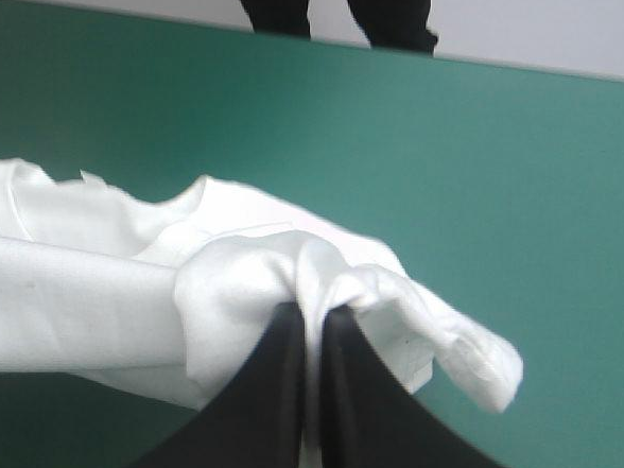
[request] Depth-wise, the point at (159, 403) or the point at (228, 136): which comes first?
[reply] the point at (159, 403)
[request] Depth-wise, the point at (540, 297) or the point at (323, 134): which comes first?
[reply] the point at (540, 297)
[request] Depth-wise, the point at (62, 406) or the point at (92, 128): which comes first?
[reply] the point at (62, 406)
